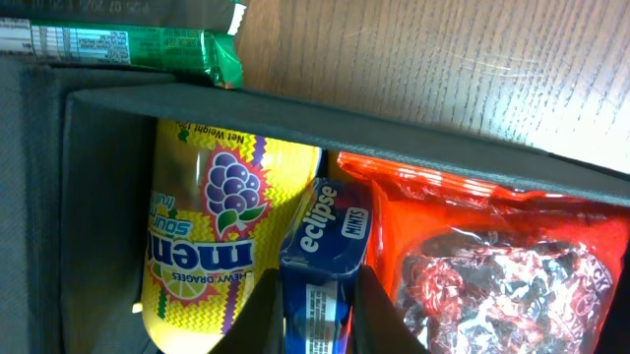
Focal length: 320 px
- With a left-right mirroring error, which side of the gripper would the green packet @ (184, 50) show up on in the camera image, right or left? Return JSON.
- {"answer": "right"}
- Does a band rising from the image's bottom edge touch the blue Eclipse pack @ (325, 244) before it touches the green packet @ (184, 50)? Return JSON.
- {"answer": "yes"}
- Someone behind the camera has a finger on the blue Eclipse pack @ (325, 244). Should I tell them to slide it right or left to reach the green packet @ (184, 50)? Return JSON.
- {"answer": "left"}
